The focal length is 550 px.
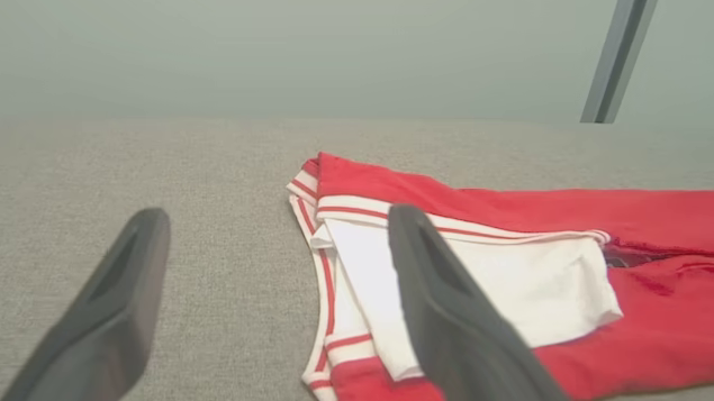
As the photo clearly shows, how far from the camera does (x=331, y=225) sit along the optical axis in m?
0.328

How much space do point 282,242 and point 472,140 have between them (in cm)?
24.0

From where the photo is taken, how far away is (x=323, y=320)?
28.2cm

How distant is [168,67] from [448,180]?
52.6 cm

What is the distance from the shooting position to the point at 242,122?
0.504 metres

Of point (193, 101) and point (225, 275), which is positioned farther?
point (193, 101)

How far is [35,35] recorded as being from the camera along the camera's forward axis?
2.369 ft

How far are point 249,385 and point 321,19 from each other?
25.43 inches

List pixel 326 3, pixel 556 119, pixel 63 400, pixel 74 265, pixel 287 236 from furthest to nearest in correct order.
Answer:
pixel 556 119, pixel 326 3, pixel 287 236, pixel 74 265, pixel 63 400

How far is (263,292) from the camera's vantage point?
0.298m

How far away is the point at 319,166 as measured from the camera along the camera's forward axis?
361mm

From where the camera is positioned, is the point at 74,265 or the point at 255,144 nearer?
the point at 74,265

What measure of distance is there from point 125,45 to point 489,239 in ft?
2.100

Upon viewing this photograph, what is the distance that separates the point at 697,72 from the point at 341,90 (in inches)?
23.22

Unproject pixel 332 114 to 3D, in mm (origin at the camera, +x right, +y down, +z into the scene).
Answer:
(-40, -137, 866)

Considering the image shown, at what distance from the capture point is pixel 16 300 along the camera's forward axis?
0.270m

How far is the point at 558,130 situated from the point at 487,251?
0.947 ft

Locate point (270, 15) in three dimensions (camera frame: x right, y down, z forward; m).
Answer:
(-0.124, -0.268, 0.776)

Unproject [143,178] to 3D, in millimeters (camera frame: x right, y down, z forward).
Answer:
(-156, -16, 388)

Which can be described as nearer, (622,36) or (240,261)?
(240,261)

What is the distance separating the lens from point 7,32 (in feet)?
2.339

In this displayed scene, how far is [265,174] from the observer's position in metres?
0.412

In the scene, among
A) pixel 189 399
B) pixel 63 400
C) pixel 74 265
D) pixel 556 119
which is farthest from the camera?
pixel 556 119
